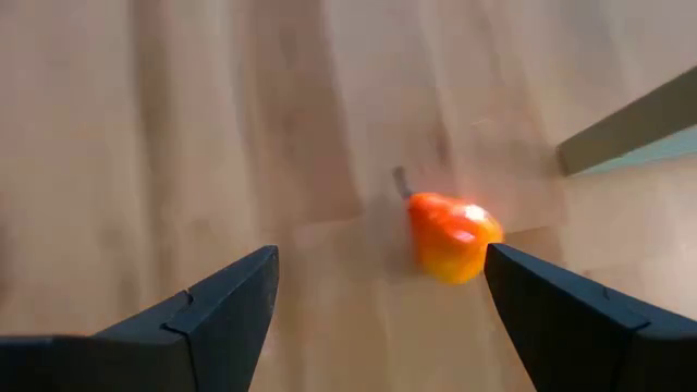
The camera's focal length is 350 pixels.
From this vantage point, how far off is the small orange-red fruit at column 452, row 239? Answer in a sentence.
Its depth is about 122 millimetres.
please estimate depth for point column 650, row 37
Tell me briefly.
170 millimetres.
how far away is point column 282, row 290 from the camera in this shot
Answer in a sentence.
I'd estimate 142 millimetres.
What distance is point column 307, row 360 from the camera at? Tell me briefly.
Maybe 138 millimetres.
